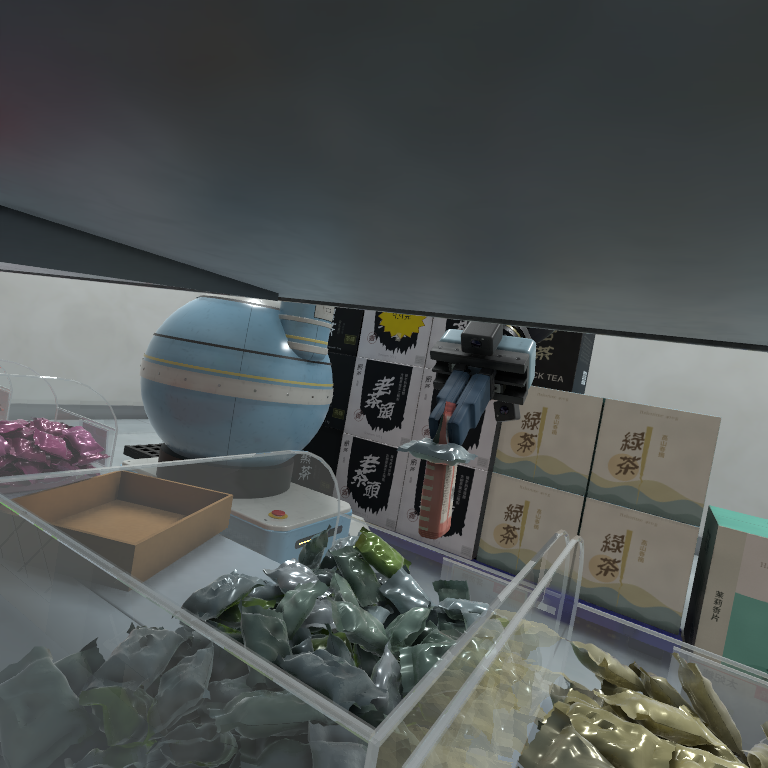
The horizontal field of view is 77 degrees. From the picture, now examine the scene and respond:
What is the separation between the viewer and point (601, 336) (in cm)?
249.6

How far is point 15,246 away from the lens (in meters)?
0.296

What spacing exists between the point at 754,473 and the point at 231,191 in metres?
2.651

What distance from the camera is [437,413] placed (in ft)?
1.376

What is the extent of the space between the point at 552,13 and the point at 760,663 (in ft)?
4.870

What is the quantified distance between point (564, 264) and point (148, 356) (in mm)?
1233

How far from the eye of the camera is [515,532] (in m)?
1.397

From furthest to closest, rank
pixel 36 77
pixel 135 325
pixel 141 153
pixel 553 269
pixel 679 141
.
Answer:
pixel 135 325, pixel 553 269, pixel 141 153, pixel 36 77, pixel 679 141

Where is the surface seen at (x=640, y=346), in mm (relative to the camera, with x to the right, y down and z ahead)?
(1285, -188, 2403)

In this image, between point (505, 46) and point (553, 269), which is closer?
point (505, 46)

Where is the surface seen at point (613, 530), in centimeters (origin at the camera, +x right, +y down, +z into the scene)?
(60.8, 38.8, 126.9)

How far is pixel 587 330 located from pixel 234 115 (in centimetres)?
31.4

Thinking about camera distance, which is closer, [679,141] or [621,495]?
[679,141]

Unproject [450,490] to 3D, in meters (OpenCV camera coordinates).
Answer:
(0.059, 0.094, 0.423)

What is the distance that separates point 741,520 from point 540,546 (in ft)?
1.678

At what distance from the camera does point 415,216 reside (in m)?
0.175

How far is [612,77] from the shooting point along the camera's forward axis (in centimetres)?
8.3

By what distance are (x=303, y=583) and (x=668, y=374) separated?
2.435m

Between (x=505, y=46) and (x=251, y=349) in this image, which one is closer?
(x=505, y=46)

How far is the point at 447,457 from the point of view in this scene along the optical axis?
1.292 feet

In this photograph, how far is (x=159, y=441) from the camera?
2638 millimetres

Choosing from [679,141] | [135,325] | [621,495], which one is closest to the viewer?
[679,141]

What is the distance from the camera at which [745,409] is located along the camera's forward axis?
2176 mm
